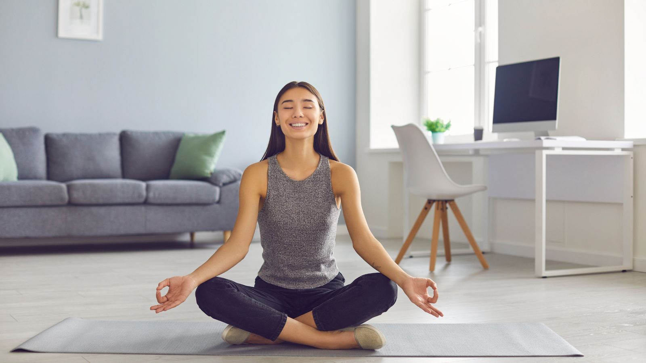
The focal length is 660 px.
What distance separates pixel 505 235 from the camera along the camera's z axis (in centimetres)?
417

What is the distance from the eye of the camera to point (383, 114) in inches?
213

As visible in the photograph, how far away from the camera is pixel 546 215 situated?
3.81m

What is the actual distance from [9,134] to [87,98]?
623mm

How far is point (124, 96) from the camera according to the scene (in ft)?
16.0

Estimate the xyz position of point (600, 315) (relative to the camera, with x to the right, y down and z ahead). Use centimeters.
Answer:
(98, 47, 231)

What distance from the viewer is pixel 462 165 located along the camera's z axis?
4645mm

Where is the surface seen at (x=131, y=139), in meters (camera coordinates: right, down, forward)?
(-1.38, -0.30, 4.71)

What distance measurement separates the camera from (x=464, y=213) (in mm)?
4613

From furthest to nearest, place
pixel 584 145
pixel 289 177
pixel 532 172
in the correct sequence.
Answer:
pixel 532 172 → pixel 584 145 → pixel 289 177

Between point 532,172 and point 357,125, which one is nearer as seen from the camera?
point 532,172

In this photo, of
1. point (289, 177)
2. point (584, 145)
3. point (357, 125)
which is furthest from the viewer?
point (357, 125)

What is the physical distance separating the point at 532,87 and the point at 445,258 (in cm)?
107

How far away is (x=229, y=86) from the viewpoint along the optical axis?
5.18 metres

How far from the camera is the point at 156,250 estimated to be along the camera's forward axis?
4.36 metres

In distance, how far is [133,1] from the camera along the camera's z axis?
16.0 ft

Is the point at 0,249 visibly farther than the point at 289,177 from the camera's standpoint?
Yes

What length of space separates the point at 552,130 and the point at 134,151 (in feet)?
9.28

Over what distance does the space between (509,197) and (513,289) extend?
1.35m

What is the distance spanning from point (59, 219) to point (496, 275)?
2.62 metres

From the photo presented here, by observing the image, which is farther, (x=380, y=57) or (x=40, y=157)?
(x=380, y=57)

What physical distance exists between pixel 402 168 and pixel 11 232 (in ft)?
9.15

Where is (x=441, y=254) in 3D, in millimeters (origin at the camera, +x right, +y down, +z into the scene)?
(720, 444, 3979)
